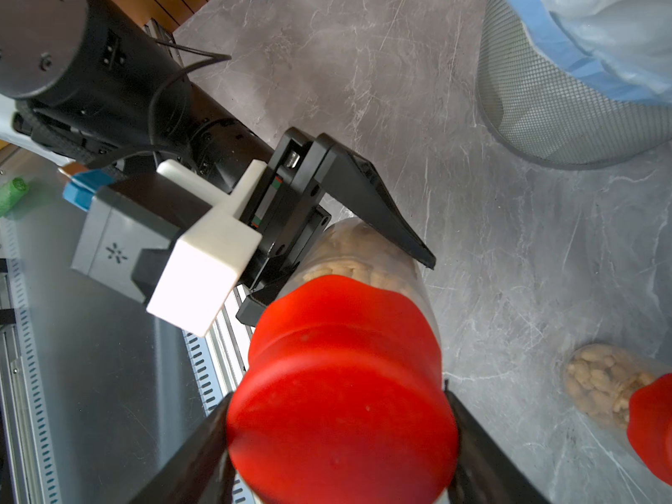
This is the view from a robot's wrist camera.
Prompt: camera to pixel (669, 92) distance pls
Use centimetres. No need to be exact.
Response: 16 cm

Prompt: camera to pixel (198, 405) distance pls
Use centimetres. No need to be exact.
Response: 44 cm

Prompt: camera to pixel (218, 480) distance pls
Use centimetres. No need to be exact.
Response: 6 cm

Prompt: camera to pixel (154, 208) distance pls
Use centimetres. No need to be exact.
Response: 9 cm

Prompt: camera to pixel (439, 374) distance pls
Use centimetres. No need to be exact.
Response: 8 cm

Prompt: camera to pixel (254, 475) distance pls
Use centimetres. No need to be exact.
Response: 7 cm

